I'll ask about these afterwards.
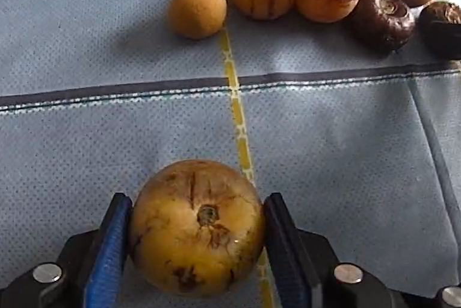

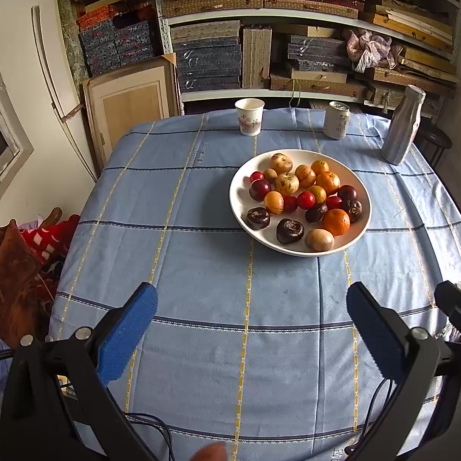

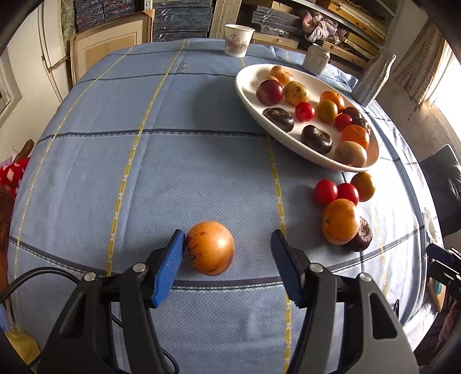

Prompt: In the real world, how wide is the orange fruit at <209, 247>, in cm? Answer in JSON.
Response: {"answer_cm": 3.3}

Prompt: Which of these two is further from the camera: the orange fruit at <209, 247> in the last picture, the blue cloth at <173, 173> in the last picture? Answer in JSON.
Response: {"answer": "blue cloth"}

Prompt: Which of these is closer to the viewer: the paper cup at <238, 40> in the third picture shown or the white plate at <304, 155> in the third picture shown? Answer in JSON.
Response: {"answer": "white plate"}

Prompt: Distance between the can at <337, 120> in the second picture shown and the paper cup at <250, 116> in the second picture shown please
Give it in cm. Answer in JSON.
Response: {"answer_cm": 21.8}

